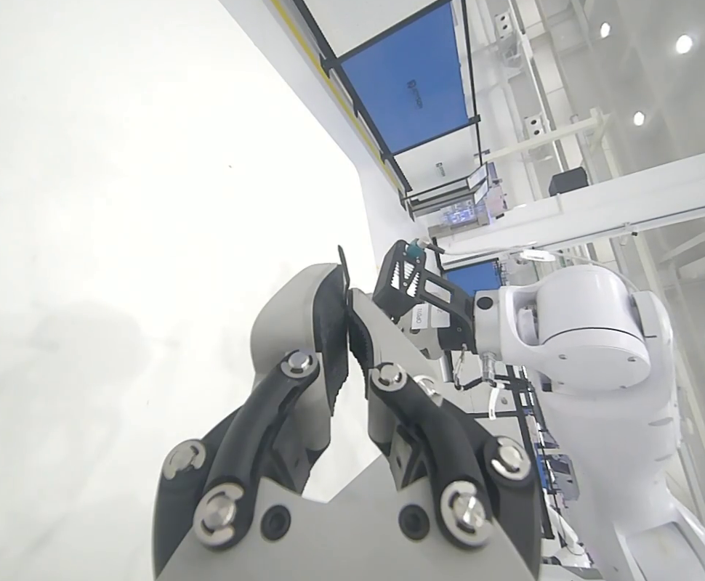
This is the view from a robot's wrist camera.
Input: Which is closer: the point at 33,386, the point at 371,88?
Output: the point at 33,386
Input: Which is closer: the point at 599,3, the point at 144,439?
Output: the point at 144,439
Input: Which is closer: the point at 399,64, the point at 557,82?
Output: the point at 399,64
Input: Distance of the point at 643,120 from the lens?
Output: 13.8 ft
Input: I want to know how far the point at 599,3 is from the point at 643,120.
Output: 5.7 ft
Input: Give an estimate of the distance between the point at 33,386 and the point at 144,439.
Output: 0.2 ft
